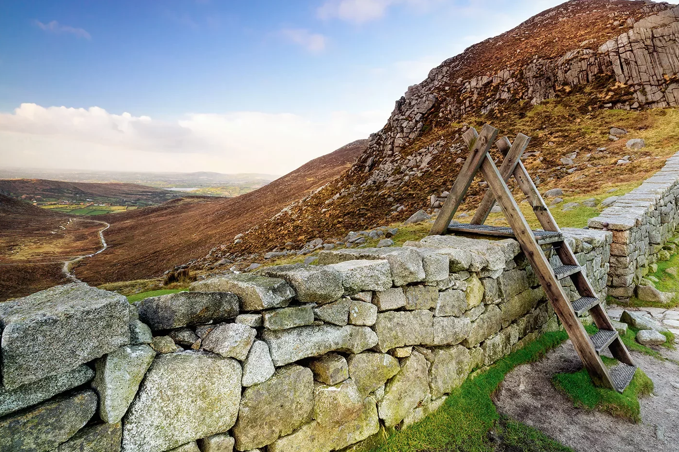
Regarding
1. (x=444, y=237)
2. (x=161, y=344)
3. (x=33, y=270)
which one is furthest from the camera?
(x=33, y=270)

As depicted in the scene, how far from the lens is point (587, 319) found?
7.01 m

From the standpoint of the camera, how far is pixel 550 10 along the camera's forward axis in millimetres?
34055

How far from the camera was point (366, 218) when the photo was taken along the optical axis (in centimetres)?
1660

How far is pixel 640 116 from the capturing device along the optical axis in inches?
729

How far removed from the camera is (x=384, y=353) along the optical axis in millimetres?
3947

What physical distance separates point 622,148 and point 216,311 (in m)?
20.7

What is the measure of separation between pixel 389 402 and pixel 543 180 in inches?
594

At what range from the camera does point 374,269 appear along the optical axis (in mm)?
3822

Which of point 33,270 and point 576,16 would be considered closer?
point 33,270

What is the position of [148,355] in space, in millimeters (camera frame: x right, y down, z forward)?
(-1372, 938, 2471)

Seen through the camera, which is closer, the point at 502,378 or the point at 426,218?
the point at 502,378

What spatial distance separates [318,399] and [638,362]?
596 centimetres

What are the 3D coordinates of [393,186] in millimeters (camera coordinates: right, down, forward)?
(3425, -2440, 20851)

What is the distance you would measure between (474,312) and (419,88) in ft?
100

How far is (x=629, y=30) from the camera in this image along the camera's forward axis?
869 inches

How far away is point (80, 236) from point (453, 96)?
34.4 meters

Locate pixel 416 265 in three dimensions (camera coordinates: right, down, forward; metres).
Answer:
(0.97, 0.49, 4.13)

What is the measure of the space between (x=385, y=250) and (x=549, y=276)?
2.61 metres

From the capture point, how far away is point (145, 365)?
2.44 meters

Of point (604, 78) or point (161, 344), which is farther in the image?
point (604, 78)

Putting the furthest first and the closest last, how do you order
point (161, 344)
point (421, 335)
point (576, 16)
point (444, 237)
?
point (576, 16) → point (444, 237) → point (421, 335) → point (161, 344)

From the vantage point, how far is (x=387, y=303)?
3.96 m
